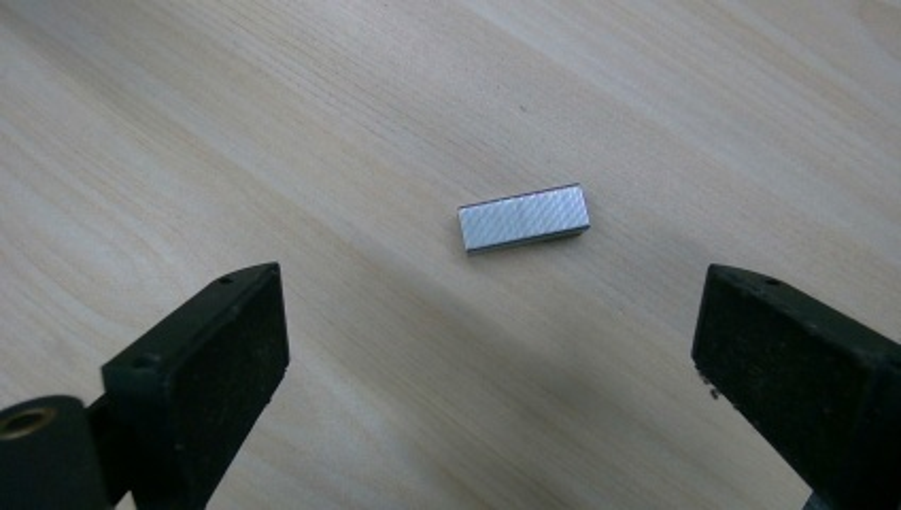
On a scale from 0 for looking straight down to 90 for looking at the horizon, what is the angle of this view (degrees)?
8
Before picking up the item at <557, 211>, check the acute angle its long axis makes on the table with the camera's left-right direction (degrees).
10
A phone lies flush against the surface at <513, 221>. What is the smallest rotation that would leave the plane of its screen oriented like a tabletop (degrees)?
1
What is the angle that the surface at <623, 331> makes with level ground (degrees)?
0
